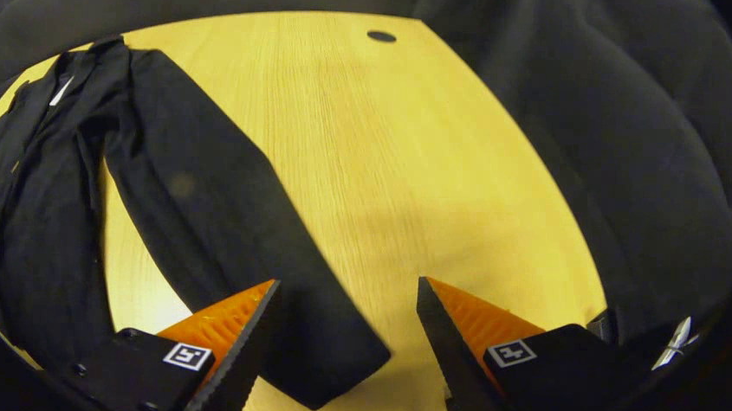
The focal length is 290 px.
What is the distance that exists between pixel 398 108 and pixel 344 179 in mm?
145

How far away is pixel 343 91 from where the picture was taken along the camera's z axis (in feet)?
1.076

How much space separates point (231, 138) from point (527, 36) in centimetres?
83.3

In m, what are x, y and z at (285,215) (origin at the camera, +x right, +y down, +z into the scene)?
(-0.063, 0.009, 0.220)

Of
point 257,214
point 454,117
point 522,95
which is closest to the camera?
point 257,214

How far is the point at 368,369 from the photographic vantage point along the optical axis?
16.6cm

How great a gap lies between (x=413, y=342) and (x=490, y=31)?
0.953m

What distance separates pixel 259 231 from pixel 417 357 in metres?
0.161

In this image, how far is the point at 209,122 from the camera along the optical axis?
25.2 centimetres

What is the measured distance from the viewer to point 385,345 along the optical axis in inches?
7.07

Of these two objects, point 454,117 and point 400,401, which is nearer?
point 400,401

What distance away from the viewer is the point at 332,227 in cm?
22.4

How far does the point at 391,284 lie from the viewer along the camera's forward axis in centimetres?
20.8

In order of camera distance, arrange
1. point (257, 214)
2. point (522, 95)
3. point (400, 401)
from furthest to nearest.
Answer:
point (522, 95), point (257, 214), point (400, 401)

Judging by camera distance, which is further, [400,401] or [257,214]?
[257,214]

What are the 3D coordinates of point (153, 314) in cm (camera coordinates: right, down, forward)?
(-15.2, 9.5, 15.1)

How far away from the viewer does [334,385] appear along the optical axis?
0.154 meters

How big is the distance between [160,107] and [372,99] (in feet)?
0.846

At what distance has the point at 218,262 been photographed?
7.22 inches

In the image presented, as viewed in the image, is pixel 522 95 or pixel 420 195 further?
pixel 522 95

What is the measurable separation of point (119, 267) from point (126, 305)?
36mm

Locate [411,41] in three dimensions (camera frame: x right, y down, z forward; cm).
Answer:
(9.5, -35.8, 46.9)

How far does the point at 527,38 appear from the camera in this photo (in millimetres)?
593
